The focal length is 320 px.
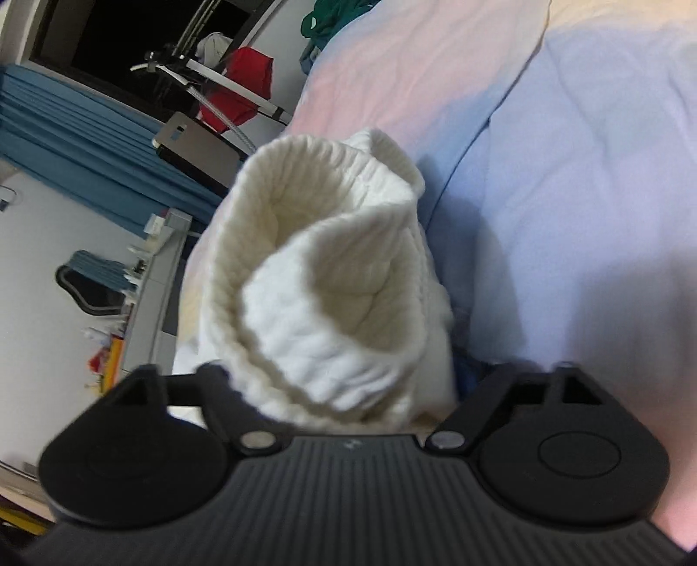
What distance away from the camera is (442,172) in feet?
0.744

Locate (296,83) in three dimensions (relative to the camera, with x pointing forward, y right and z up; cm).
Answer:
(149.0, -31.5, 101.6)

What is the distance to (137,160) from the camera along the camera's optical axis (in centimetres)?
160.2

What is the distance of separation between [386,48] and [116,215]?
2.283m

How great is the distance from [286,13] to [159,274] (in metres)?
1.526

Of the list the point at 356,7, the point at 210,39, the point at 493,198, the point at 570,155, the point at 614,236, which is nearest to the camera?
the point at 614,236

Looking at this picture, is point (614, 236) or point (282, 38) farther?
point (282, 38)

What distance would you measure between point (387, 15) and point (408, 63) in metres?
0.185

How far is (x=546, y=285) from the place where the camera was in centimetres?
13.8

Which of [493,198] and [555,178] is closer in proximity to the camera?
[555,178]

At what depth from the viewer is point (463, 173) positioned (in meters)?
0.211

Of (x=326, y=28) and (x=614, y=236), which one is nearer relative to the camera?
(x=614, y=236)

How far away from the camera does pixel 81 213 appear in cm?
165.4

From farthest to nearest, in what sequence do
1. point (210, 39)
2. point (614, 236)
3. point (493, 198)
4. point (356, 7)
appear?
1. point (210, 39)
2. point (356, 7)
3. point (493, 198)
4. point (614, 236)

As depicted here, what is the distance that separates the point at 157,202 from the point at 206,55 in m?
1.100

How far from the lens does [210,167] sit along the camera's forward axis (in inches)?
42.38

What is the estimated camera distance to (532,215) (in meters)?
0.154

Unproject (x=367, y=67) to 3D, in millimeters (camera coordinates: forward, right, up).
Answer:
(379, 17, 284)

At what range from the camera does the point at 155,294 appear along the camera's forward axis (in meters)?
1.434

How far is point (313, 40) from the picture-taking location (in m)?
1.049

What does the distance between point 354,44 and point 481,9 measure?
0.228 m

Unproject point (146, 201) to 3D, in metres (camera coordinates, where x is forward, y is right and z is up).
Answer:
(1.820, -1.410, 0.490)
